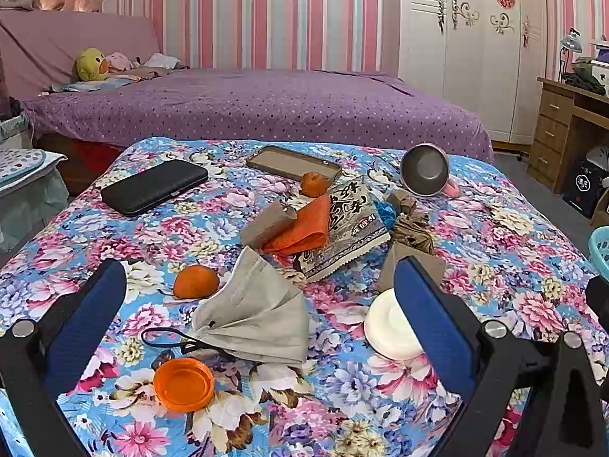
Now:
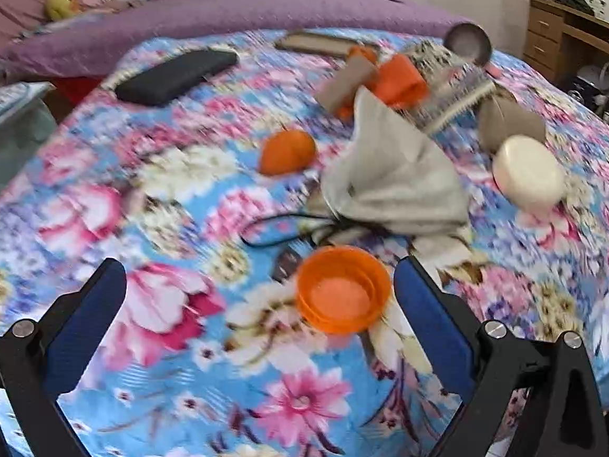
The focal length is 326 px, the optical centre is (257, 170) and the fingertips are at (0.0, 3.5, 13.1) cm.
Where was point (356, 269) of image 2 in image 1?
[199, 375]
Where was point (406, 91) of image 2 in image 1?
[309, 238]
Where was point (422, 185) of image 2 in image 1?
[269, 328]
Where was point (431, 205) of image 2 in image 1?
[270, 344]
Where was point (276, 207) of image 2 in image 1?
[171, 321]
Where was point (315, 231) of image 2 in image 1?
[186, 344]
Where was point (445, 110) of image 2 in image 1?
[341, 257]
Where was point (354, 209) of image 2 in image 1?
[206, 338]
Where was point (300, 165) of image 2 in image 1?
[199, 294]
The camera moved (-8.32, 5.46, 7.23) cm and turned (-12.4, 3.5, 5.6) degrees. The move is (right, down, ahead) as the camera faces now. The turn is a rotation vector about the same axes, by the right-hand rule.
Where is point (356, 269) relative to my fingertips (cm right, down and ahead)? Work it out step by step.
Match in image 1: (199, 375)
Lens distortion: too large to triangulate
Estimated depth ≈ 13.6 cm
Right of the camera ≈ 4.5 cm
Down from the camera ≈ 4.4 cm
Offset = (right, down, depth) − fingertips = (4.5, 4.4, 13.6) − (0.0, 3.5, 13.1) = (4.5, 0.9, 0.5) cm
Is that point where the fingertips would close? maybe
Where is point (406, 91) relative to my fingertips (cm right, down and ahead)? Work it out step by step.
Match in image 1: (309, 238)
Lens distortion: too large to triangulate
Estimated depth ≈ 22.3 cm
Right of the camera ≈ 11.3 cm
Down from the camera ≈ -6.0 cm
Offset = (right, down, depth) − fingertips = (11.3, -6.0, 22.3) − (0.0, 3.5, 13.1) = (11.3, -9.5, 9.2) cm
Is that point where the fingertips would close? no
